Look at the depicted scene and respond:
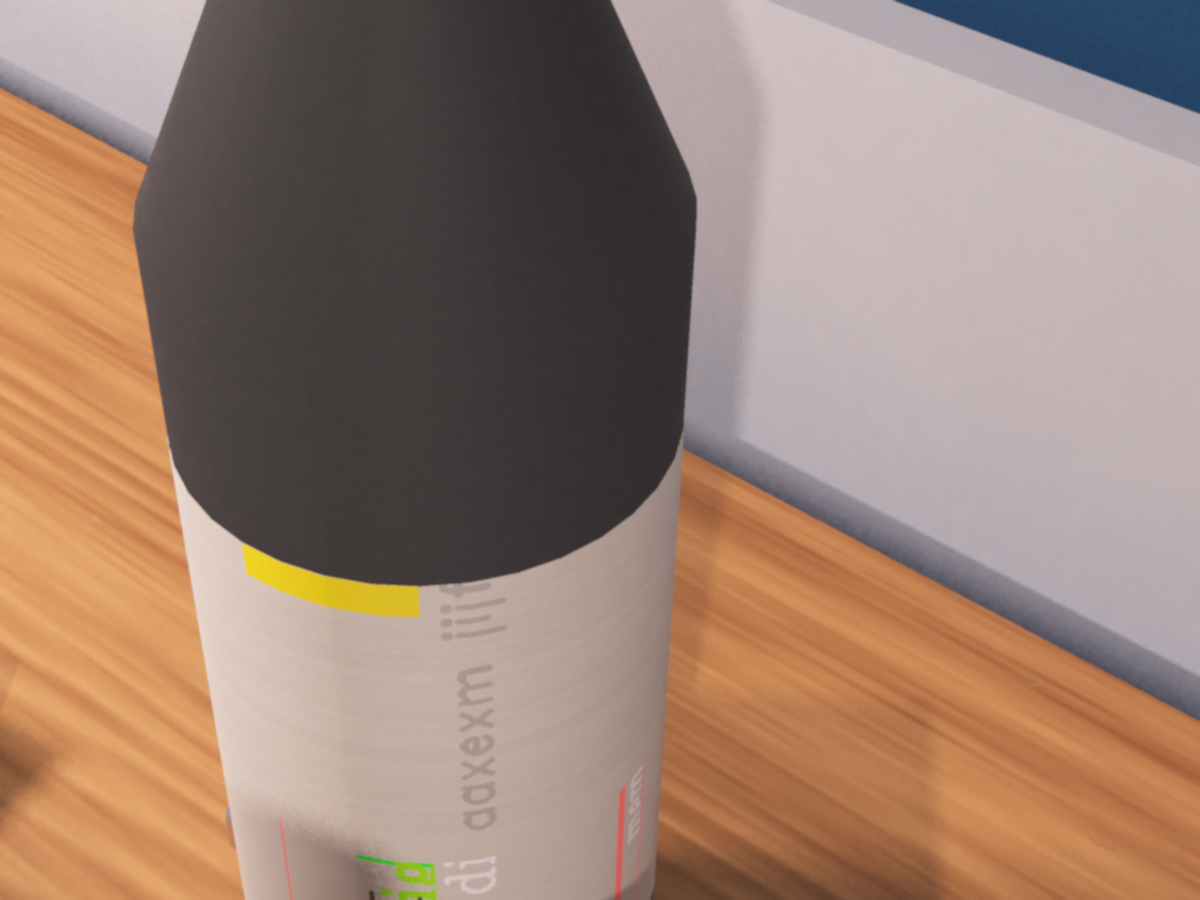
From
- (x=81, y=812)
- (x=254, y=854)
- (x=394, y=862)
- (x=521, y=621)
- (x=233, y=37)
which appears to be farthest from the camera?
(x=81, y=812)

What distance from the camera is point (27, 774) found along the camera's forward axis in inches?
16.47

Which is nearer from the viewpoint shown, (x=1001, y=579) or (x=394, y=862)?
(x=394, y=862)

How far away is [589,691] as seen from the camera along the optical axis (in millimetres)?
281

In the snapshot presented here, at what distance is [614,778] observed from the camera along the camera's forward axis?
301 millimetres

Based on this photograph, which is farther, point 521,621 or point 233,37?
point 521,621

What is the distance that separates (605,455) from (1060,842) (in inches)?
8.03

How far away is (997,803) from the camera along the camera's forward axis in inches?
16.45

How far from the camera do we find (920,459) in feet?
1.654

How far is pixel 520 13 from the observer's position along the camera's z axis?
22.2 centimetres

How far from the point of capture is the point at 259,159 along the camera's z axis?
0.227 meters

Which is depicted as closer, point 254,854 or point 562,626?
point 562,626

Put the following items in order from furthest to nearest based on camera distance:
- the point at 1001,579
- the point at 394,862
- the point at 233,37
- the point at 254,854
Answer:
the point at 1001,579, the point at 254,854, the point at 394,862, the point at 233,37

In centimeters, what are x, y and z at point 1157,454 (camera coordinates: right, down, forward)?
(13.2, 0.1, 45.3)

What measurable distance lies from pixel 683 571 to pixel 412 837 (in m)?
0.189

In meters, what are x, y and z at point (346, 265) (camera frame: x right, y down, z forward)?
(-0.030, -0.022, 0.227)

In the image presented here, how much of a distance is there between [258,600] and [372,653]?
1.8cm

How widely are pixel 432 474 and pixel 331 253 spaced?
32 millimetres

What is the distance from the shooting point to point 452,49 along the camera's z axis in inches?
8.65

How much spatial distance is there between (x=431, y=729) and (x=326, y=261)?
0.078 m

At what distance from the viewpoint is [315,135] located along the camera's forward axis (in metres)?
0.223

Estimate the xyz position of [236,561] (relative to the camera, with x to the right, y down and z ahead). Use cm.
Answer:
(-5.0, 1.5, 26.4)

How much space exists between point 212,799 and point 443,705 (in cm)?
16.2
